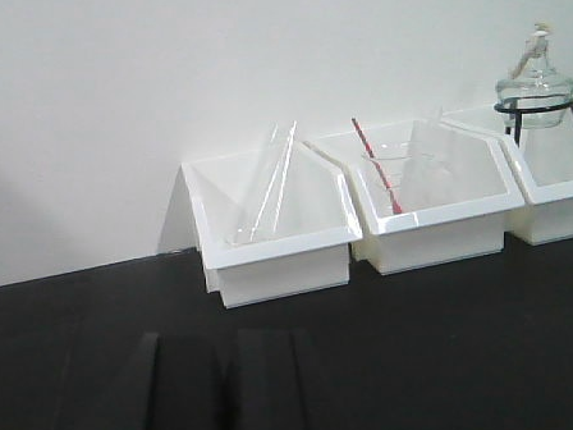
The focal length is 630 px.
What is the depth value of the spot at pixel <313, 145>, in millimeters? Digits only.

776

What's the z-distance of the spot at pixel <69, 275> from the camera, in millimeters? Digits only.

757

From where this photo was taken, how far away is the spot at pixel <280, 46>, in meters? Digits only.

0.768

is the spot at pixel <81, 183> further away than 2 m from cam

No.

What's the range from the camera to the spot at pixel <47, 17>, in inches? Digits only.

27.3

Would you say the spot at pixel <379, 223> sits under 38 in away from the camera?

Yes.

